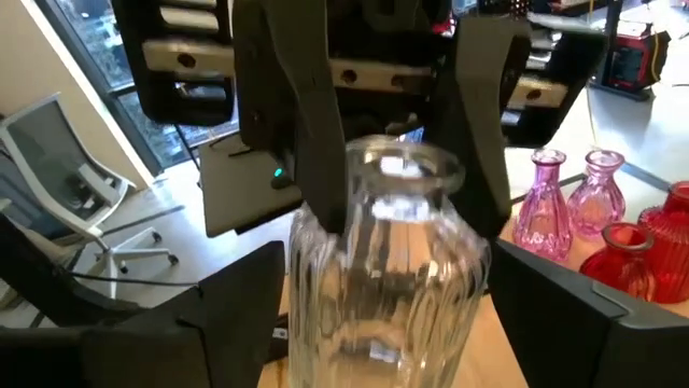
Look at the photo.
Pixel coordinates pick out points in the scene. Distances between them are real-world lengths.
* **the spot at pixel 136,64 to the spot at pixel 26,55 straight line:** 340.9 cm
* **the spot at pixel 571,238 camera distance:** 42.0 cm
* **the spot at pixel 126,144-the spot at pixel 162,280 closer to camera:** The spot at pixel 162,280
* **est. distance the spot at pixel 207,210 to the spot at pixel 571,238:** 80.5 cm
